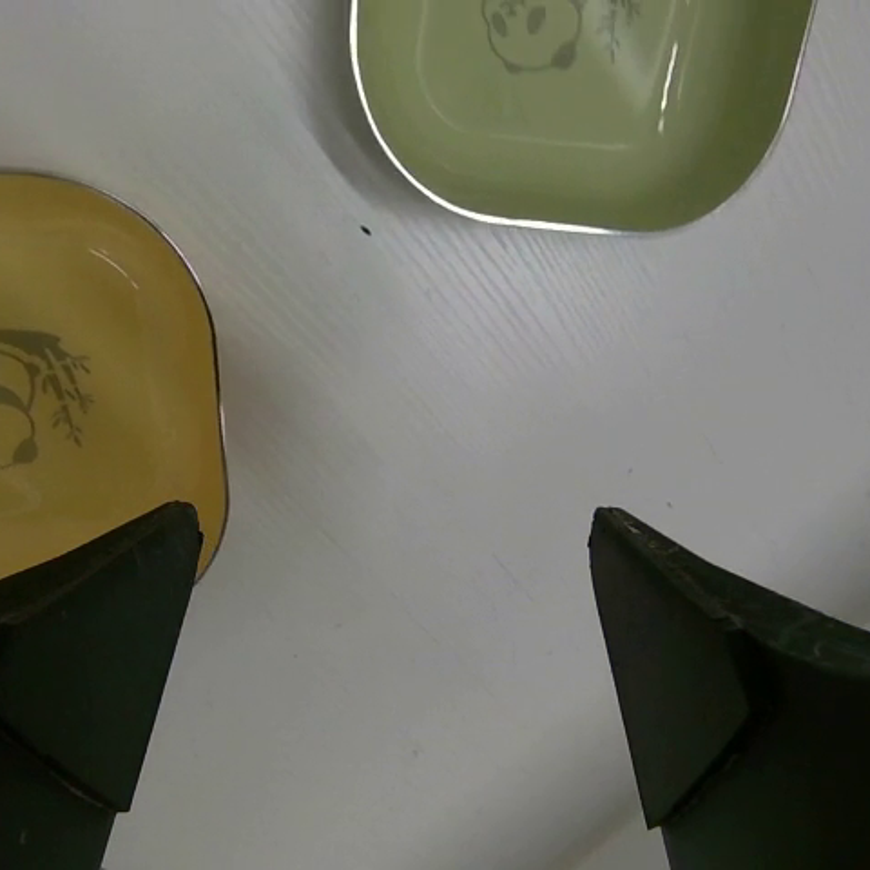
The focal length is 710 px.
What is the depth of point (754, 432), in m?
0.310
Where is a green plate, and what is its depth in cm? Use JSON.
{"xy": [624, 116], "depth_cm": 24.8}
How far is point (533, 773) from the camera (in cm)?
34.9
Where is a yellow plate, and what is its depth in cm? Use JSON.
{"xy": [37, 399], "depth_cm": 23.6}
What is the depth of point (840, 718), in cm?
6.1
